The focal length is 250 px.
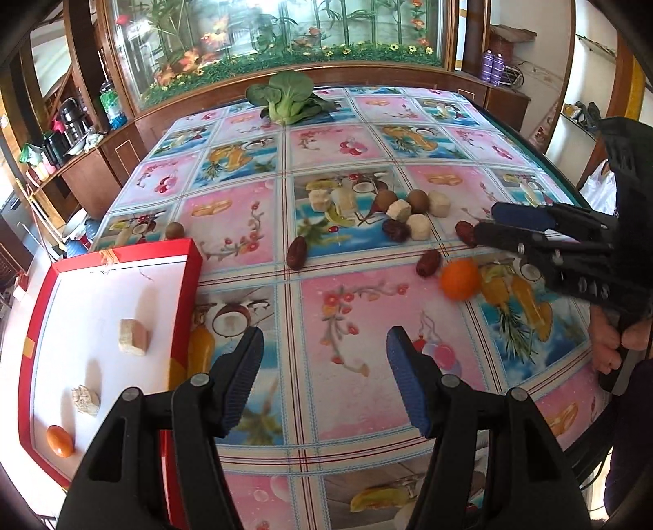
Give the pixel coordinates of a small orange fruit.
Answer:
(60, 440)

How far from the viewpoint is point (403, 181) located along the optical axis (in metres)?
0.277

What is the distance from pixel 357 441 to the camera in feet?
0.431

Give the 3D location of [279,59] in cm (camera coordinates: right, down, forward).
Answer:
(-21.7, -103.7, 90.5)

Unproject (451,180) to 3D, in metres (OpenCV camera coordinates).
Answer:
(0.163, -0.113, 0.278)

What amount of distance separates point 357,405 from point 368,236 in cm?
14.7

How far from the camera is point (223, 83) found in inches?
35.44

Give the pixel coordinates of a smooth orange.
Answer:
(460, 279)

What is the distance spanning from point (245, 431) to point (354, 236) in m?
0.187

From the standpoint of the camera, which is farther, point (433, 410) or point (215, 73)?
point (215, 73)

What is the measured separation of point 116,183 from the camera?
1002 mm

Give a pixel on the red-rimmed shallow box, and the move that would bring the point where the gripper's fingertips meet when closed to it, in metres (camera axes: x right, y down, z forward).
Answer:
(191,261), offset (-0.115, -0.042, 0.068)

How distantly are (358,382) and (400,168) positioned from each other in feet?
0.838

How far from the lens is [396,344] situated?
101 millimetres

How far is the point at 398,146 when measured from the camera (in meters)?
0.329

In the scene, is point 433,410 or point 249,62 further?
point 249,62

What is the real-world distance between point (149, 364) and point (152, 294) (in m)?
0.070

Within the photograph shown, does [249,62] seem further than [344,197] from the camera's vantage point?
Yes

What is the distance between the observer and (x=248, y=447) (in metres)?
0.130

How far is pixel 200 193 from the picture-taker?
292 millimetres
